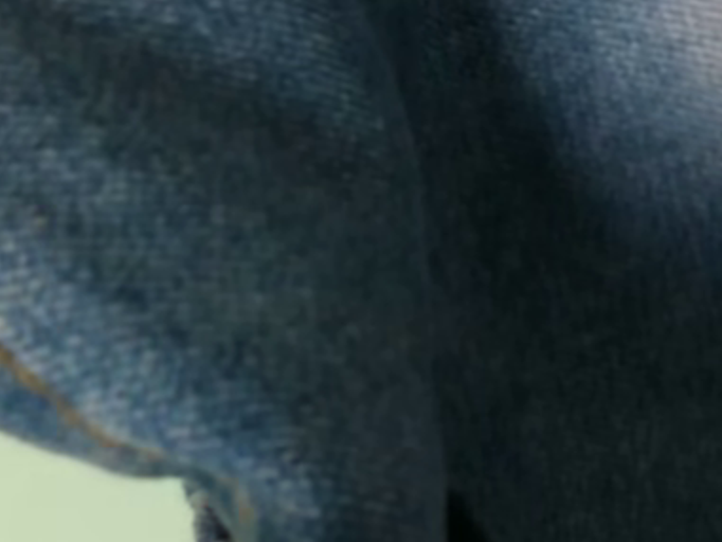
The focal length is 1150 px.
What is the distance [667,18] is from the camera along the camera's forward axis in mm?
130

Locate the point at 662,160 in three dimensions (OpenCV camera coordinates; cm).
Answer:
(3.3, -1.2, 13.0)

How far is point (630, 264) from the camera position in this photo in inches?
5.10

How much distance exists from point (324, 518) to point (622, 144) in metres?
0.07

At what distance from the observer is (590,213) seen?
0.13 metres

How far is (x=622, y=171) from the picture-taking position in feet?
0.43

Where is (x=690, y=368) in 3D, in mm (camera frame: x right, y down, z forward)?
(36, 11, 129)

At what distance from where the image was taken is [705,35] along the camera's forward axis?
0.426ft

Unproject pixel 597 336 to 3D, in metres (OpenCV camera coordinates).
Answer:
(0.026, 0.007, 0.128)

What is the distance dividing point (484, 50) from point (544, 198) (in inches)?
0.71

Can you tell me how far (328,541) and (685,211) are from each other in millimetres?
67

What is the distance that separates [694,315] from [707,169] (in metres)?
0.02

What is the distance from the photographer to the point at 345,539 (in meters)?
0.08

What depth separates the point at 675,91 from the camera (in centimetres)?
13.0

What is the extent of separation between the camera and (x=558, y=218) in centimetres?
13.0

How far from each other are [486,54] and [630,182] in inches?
0.85

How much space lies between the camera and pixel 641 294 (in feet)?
0.42
